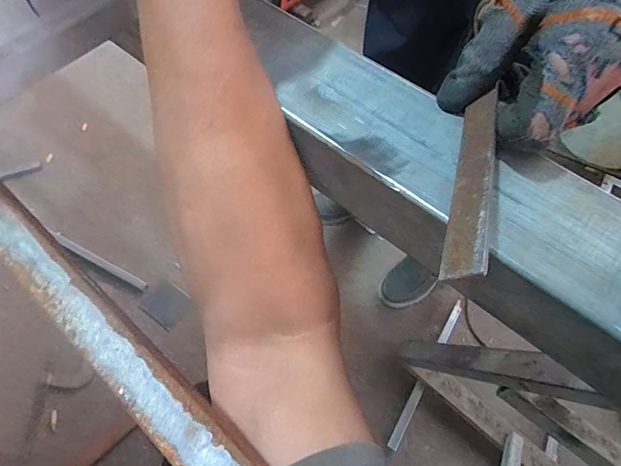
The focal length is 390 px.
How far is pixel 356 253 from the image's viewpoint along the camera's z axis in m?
1.066

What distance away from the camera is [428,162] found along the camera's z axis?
0.219 m

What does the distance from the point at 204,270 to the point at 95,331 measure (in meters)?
0.066

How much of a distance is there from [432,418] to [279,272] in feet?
2.703

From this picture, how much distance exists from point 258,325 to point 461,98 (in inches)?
7.22

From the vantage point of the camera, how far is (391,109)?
0.239m

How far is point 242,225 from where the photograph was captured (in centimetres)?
21.6

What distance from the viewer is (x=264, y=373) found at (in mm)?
220

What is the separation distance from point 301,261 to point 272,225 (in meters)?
0.028

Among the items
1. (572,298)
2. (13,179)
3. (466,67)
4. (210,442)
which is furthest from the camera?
(13,179)

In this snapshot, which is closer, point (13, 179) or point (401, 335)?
point (401, 335)

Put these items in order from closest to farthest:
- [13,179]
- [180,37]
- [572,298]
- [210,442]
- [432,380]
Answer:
[210,442]
[572,298]
[180,37]
[432,380]
[13,179]

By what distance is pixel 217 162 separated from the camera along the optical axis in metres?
0.212

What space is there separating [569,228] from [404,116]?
112 millimetres

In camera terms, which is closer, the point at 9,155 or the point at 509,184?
the point at 509,184

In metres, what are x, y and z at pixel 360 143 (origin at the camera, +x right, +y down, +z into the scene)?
(0.030, -0.054, 0.227)

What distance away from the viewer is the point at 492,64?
21.5 cm

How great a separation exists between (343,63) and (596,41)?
14.2 centimetres

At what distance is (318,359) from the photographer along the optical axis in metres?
0.224

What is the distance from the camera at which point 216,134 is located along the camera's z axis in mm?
210

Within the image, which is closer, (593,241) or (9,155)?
(593,241)

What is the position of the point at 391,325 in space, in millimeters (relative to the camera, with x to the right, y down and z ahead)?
(203, 230, 960)

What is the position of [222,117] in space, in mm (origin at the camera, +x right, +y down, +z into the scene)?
(-47, -63, 209)
